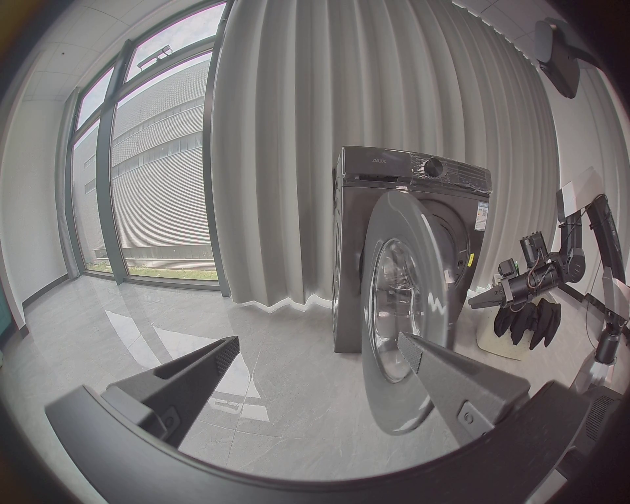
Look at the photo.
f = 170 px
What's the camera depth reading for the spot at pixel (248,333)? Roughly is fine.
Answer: 0.85 meters
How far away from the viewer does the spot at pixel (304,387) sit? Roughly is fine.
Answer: 0.57 meters
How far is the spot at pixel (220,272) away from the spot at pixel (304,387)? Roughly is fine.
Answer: 0.91 meters
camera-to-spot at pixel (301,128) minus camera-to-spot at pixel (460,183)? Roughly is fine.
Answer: 0.31 meters
